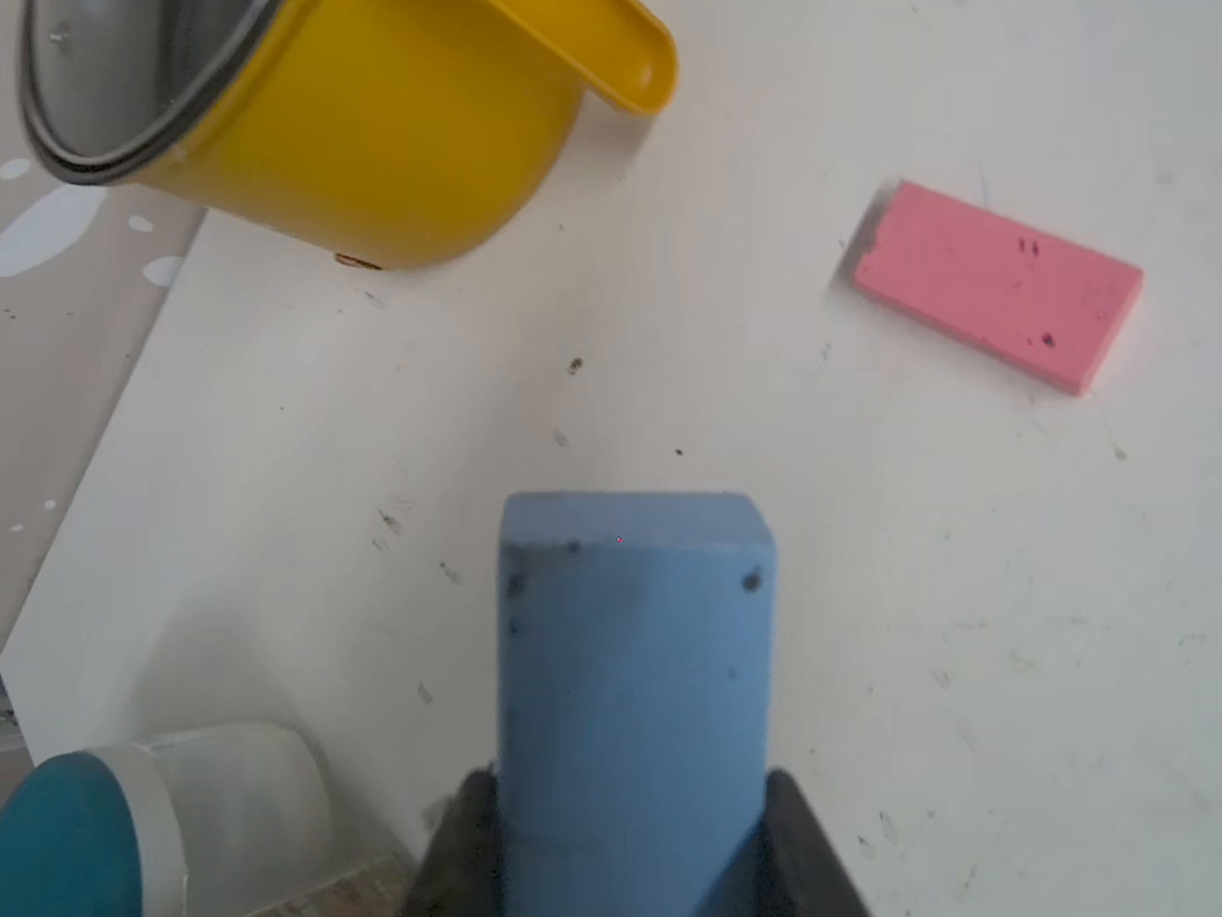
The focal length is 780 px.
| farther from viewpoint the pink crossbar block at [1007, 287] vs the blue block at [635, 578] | the pink crossbar block |
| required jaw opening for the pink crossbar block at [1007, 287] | 3 cm |
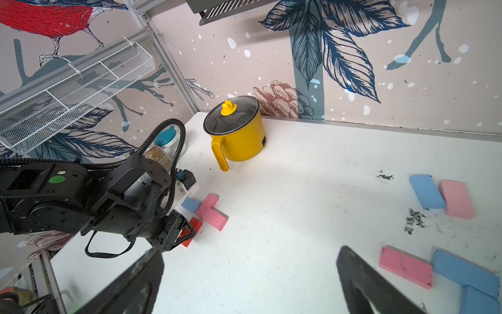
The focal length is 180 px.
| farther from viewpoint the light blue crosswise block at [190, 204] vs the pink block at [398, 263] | the light blue crosswise block |
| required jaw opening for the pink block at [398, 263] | 3 cm |
